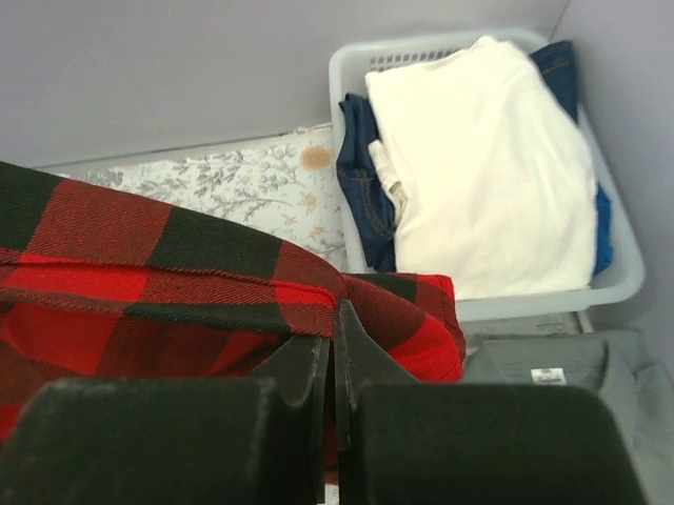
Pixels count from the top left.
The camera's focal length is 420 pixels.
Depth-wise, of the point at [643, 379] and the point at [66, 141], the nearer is the point at [643, 379].
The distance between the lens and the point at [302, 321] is 4.1 in.
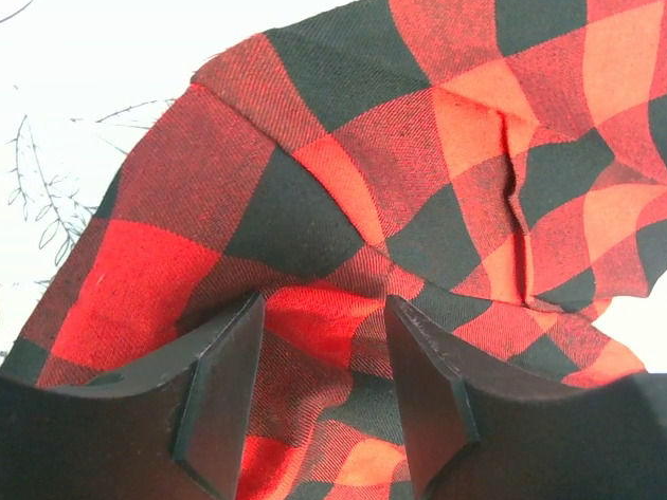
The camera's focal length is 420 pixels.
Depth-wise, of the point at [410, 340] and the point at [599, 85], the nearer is the point at [410, 340].
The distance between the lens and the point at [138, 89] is 4.4 in.
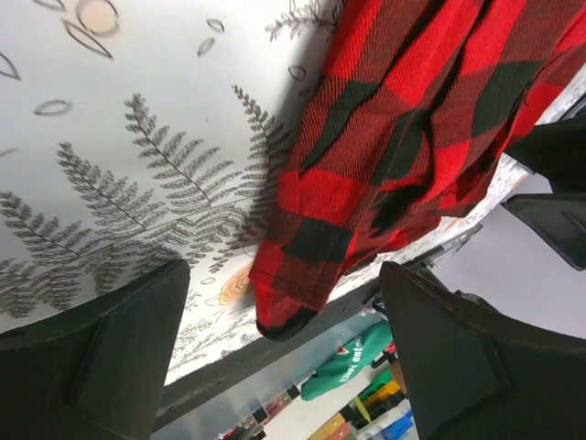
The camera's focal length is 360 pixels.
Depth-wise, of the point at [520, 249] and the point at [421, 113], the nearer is the point at [421, 113].
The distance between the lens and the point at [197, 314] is 7.9 in.
